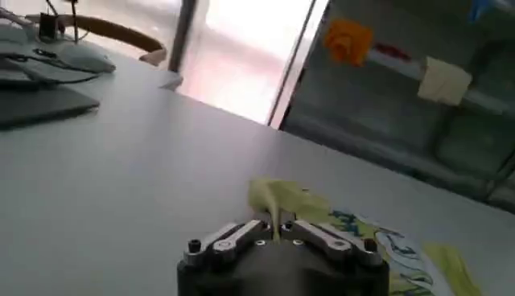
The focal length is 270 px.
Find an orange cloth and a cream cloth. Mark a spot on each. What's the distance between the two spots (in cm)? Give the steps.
Orange cloth: at (349, 41), depth: about 105.1 cm
Cream cloth: at (444, 81), depth: about 110.8 cm
Gap in the image plane: about 44.5 cm
Depth gap = 110.8 - 105.1 = 5.7 cm
Distance = sqrt(gap in the image plane^2 + depth gap^2) = sqrt(44.5^2 + 5.7^2) = 44.9 cm
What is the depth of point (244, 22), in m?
1.608
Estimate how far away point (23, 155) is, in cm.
25.4
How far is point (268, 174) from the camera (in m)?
0.402
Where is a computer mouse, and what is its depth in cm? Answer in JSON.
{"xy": [80, 55], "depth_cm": 54.4}
